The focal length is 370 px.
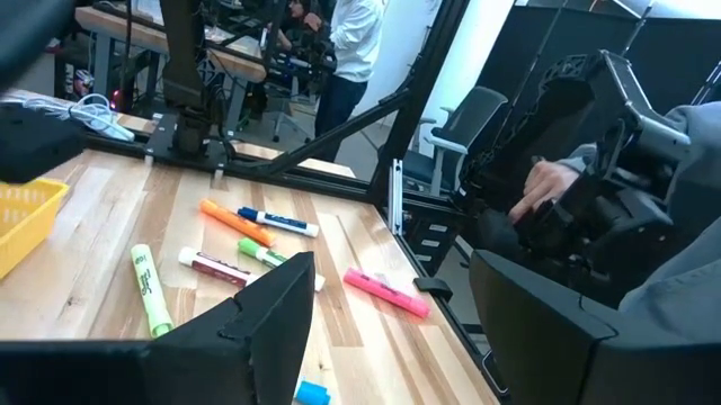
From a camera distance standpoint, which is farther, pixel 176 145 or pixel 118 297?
pixel 176 145

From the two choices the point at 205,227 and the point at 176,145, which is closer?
the point at 205,227

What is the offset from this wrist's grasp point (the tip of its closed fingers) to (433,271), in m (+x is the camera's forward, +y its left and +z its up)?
(0.771, -0.159, -0.140)

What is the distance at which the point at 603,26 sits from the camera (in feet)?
7.239

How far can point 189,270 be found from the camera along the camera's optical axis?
1.338ft

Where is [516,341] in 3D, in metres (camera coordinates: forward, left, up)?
(0.081, -0.034, -0.030)

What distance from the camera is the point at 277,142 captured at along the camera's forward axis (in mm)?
3314

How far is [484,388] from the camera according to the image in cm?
40.8

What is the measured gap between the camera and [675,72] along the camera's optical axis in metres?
1.865

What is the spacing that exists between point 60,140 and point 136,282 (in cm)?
17.1

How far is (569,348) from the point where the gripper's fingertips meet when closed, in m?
0.053

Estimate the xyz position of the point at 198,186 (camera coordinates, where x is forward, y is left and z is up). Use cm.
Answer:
(57.7, 26.0, 3.1)

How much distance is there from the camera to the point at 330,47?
6.127 ft

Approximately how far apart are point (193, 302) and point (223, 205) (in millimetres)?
211

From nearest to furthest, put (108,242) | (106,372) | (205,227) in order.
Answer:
(106,372)
(108,242)
(205,227)

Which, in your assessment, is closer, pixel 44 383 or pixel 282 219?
pixel 44 383

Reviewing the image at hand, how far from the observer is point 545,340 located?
7.1 cm

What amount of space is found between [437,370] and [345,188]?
0.416 m

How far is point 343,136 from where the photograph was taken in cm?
66.3

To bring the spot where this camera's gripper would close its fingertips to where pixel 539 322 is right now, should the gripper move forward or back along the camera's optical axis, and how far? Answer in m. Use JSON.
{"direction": "back", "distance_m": 0.037}

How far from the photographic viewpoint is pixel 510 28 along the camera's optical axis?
274.2cm

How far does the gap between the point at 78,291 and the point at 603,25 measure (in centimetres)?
281.7

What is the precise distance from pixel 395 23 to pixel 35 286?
4384mm

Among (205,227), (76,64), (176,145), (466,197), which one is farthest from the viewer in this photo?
(76,64)

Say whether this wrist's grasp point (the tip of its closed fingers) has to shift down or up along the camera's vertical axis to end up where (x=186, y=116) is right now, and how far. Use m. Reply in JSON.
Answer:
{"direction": "up", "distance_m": 0.162}

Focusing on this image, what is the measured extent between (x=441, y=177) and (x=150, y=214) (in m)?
1.805

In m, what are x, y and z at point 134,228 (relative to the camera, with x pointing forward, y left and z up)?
(0.436, 0.275, -0.028)
